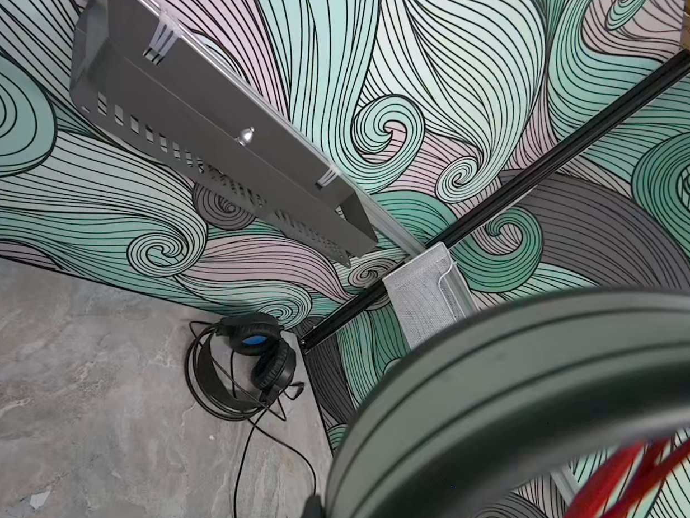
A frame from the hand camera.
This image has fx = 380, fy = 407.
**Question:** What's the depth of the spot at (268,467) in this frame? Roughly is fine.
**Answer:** approx. 66 cm

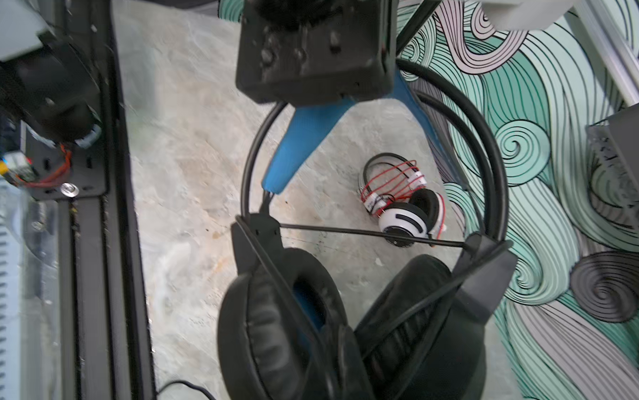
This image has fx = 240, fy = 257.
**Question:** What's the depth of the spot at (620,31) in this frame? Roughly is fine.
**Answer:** approx. 38 cm

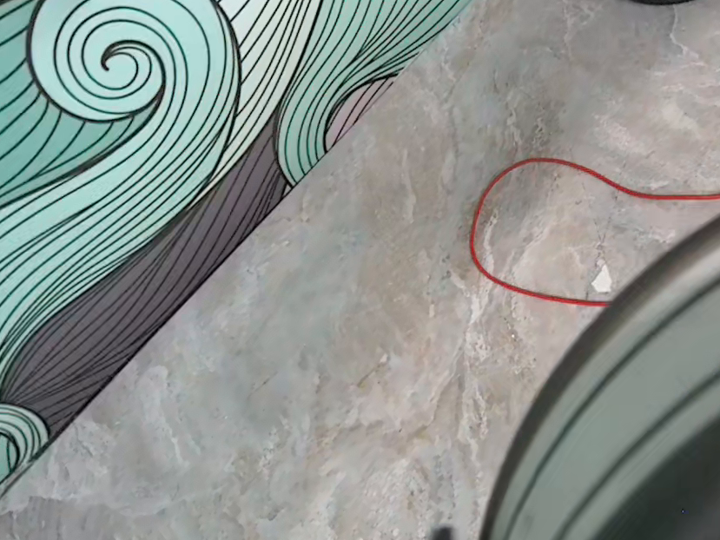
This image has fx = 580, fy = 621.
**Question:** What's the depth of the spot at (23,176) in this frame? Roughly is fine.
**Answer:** approx. 54 cm

